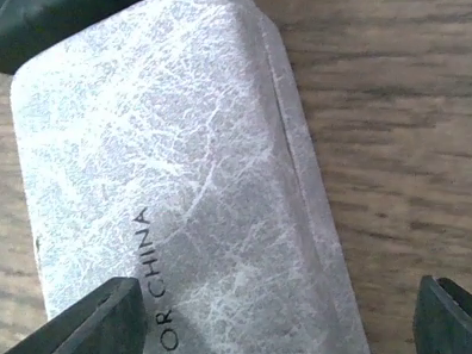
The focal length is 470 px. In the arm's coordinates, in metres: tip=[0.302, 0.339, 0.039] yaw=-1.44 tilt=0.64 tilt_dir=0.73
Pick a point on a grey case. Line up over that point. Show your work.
Grey case: pixel (172, 177)
Where the gripper would land: (279, 306)
Offset right in the image ≈ -0.020 m
Offset up in the image ≈ 0.027 m
Image right, in the arm's axes = (cos(yaw), sin(yaw)) = (cos(-1.44), sin(-1.44)) = (0.130, -0.991)
Image up, in the arm's axes = (-sin(yaw), cos(yaw)) = (0.991, 0.130)
Move = offset right × image right + offset up × image up = -0.020 × (0.130, -0.991) + 0.027 × (0.991, 0.130) = (0.024, 0.023) m
Goal = tip + move = (0.302, 0.339) + (0.024, 0.023) = (0.326, 0.362) m
Distance to move = √(0.024² + 0.023²) = 0.033 m
Lined up before the move (within 0.02 m)? 0.033 ≥ 0.02, so no
